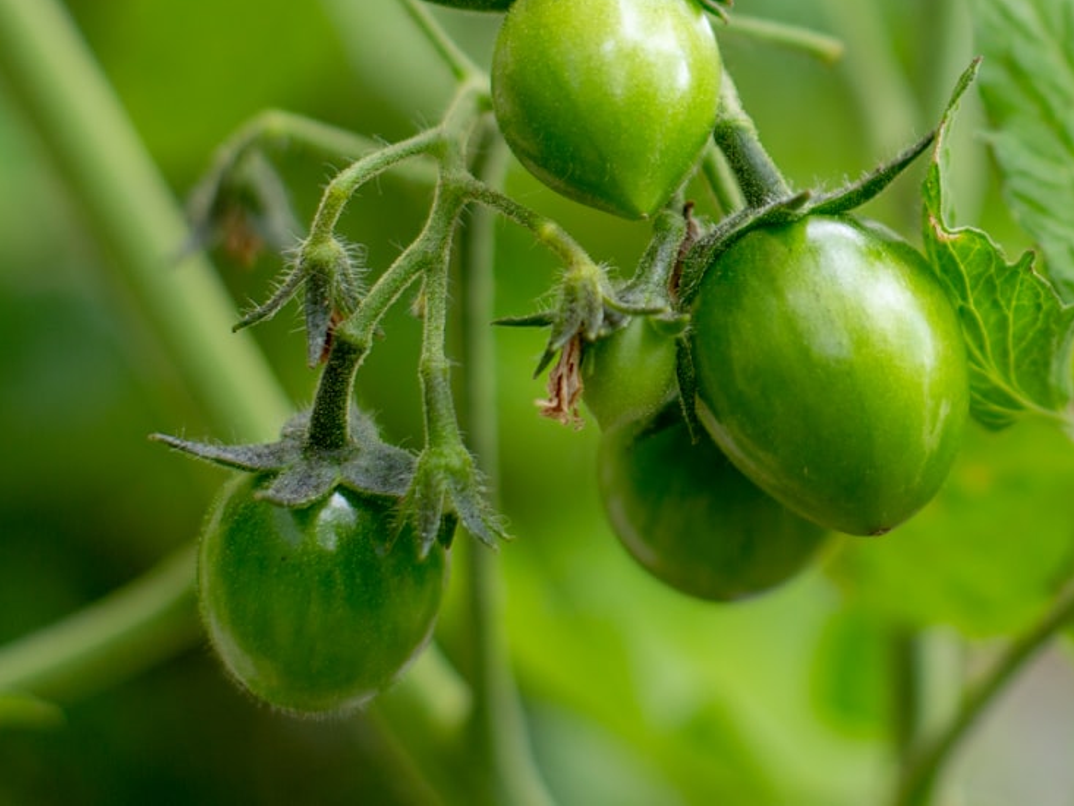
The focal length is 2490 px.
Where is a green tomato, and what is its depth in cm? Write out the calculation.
Location: (832, 370)
Edges: (765, 229), (900, 522)
Size in pixels = √((900 - 765)² + (522 - 229)²) = 323 px
Real size ≈ 2.7 cm
Depth = focal length × real size / size in pixels = 2490 × 2.7 / 323 = 20.8 cm
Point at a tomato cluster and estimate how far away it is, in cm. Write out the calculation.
Location: (663, 358)
Edges: (252, 692), (903, 164)
Size in pixels = √((903 - 252)² + (692 - 164)²) = 838 px
Real size ≈ 7.1 cm
Depth = focal length × real size / size in pixels = 2490 × 7.1 / 838 = 21.1 cm
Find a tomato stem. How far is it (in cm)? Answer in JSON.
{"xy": [421, 16], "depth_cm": 24.3}
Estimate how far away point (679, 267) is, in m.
0.219
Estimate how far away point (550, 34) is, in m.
0.206
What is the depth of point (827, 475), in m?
0.207
